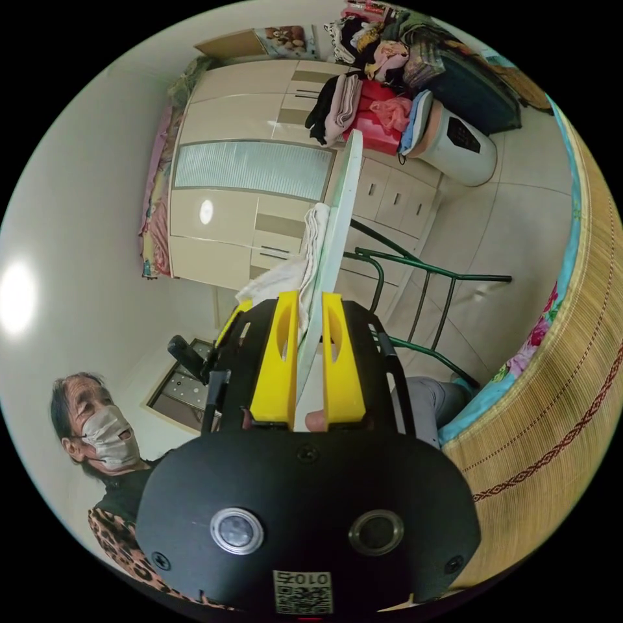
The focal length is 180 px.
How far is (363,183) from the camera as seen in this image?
1158mm

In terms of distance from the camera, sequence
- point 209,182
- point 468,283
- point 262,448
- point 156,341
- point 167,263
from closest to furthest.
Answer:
1. point 262,448
2. point 468,283
3. point 209,182
4. point 167,263
5. point 156,341

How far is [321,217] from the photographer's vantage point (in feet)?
1.404

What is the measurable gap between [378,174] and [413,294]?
41.74 inches

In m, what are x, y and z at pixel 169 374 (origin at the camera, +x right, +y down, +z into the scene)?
(-2.211, 0.882, 2.210)

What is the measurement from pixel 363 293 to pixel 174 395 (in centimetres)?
287.2

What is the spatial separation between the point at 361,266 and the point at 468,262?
917 mm

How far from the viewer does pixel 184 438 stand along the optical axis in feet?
5.212

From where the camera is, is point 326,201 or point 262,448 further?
point 326,201

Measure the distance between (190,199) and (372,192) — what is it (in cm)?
163.8

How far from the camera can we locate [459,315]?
0.915m

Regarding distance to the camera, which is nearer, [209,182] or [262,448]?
[262,448]

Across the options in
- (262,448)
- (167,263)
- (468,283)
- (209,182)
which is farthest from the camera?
(167,263)

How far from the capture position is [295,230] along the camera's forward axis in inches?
56.03

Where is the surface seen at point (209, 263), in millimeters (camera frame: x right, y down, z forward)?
(-1054, -551, 1642)

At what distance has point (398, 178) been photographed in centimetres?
108.9

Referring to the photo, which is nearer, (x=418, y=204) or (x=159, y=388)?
(x=418, y=204)

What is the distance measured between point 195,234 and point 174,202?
425mm

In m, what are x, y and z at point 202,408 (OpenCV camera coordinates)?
(-1.518, 1.253, 2.054)

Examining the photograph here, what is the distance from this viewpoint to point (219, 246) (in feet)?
5.030

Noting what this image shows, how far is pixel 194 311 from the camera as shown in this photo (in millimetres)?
2832

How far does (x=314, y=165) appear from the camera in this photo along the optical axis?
3.672ft

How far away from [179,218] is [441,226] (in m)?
2.425
